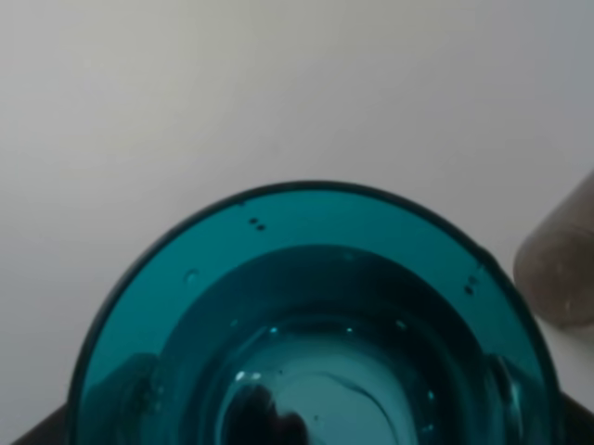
What's the range from the camera to the spot at (470, 19), in metres?
I'd estimate 0.362 m.
What's the range from the camera to the spot at (151, 165), in metres?
I'd estimate 0.354 m.
What's the range from the camera to the spot at (56, 165), in metres?
I'd estimate 0.361 m.
What's the range from the camera to the spot at (514, 169), in metres?
I'd estimate 0.331 m.
What's the range from the camera to the spot at (25, 349), in metres?
I'd estimate 0.330 m.
What's the range from the camera to the spot at (518, 118), in metres?
I'd estimate 0.340 m.
Please compute the straight-line distance between the spot at (514, 169) and the spot at (518, 118). (in metres)
0.033 m or so.
If I'm looking through this camera, how far away is the spot at (426, 133), in metres?
Estimated at 0.344 m.
